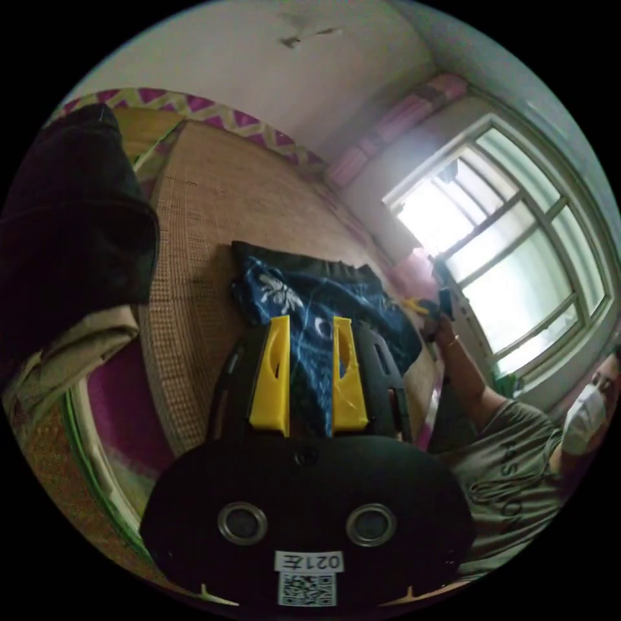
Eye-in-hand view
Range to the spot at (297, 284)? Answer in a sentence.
The camera is 41.5 centimetres from the spot at (297, 284).

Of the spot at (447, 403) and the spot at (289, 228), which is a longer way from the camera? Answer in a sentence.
The spot at (447, 403) is more distant.

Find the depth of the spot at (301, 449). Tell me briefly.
About 4.9 centimetres from the camera.

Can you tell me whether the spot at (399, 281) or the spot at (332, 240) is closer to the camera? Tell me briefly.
the spot at (332, 240)

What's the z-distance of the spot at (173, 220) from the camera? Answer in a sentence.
I'd say 30.1 centimetres.

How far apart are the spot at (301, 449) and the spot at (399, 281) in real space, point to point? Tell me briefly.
approx 143.1 centimetres

